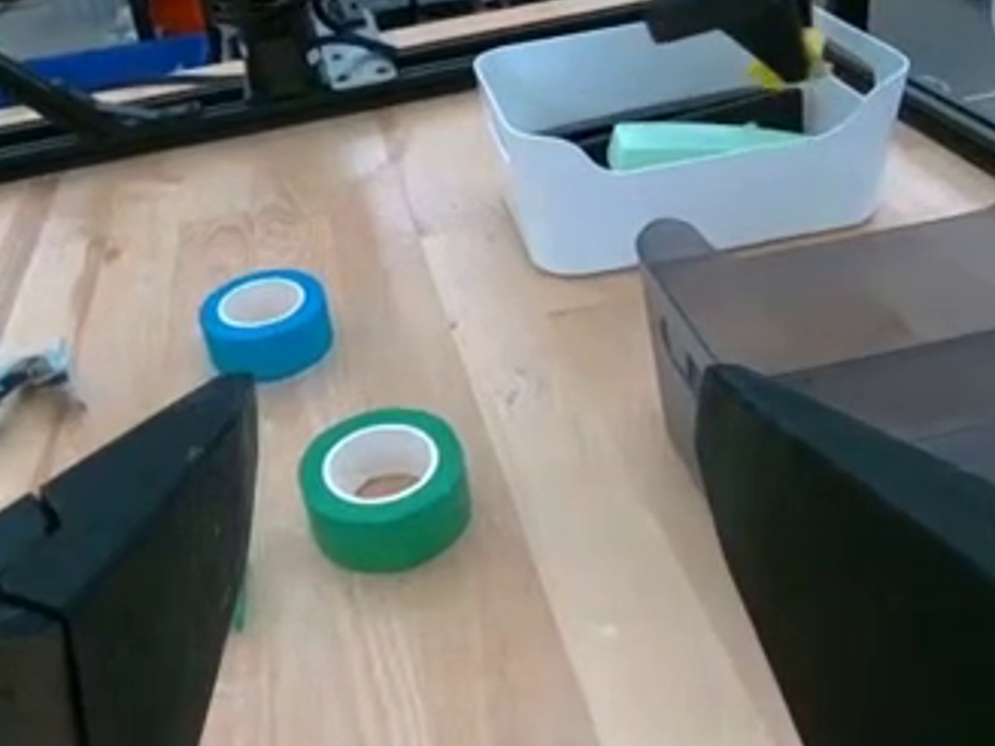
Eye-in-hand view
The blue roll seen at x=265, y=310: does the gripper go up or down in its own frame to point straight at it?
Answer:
Move down.
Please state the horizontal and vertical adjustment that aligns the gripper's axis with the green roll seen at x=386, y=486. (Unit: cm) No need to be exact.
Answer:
Move 1 centimeter left and 15 centimeters down.
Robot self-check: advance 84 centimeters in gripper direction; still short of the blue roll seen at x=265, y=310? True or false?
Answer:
False
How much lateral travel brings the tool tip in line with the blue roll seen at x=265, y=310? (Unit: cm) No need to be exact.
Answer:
7 centimeters left or so.
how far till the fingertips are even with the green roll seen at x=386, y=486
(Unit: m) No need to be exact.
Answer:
Approx. 0.21 meters.
